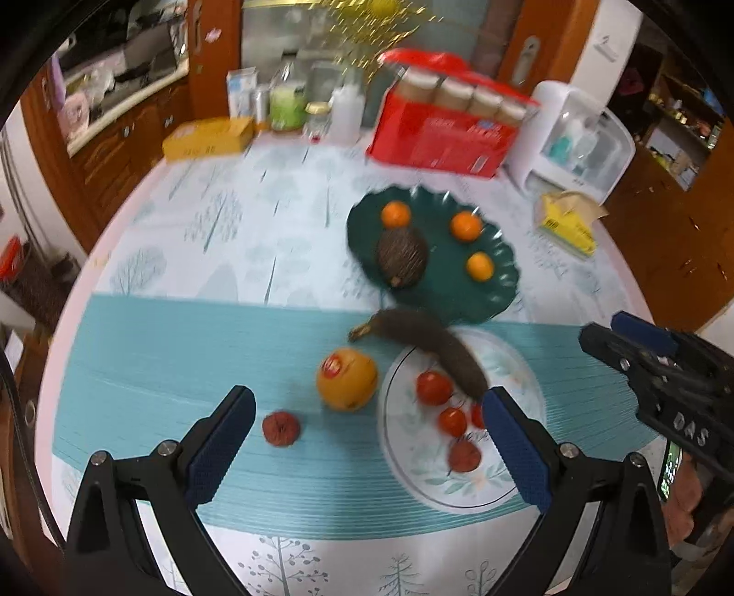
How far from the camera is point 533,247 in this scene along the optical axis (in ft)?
1.411

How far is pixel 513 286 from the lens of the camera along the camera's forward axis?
0.332 metres

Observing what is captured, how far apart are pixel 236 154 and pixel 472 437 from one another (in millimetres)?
594

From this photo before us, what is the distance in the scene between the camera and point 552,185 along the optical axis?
477 millimetres

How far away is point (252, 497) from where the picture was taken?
0.191m

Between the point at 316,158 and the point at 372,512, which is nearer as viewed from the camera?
the point at 372,512

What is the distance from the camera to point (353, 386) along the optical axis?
21.3cm

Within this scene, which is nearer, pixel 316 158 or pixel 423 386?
pixel 423 386

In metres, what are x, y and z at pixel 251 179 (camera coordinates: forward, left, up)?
(0.407, 0.191, 0.219)

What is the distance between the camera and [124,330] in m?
0.242

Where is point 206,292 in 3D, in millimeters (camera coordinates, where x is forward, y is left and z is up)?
(287, 182, 21)

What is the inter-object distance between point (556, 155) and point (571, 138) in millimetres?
67

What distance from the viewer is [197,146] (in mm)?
411

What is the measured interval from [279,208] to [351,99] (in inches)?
10.97

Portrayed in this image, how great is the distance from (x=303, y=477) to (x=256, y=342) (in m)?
0.139

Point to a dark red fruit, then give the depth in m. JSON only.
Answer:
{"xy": [281, 427], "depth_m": 0.207}

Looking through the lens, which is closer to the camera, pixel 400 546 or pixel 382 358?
pixel 400 546

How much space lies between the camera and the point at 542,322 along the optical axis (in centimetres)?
34.3
